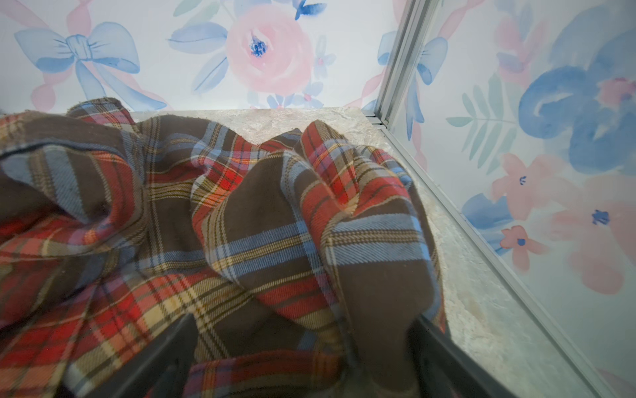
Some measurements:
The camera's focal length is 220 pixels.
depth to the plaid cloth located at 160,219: 15.7 centimeters
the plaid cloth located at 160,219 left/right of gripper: Left
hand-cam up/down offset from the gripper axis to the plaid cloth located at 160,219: 0.5 centimeters up
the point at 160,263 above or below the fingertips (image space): Above
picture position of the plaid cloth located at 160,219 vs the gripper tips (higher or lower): Higher
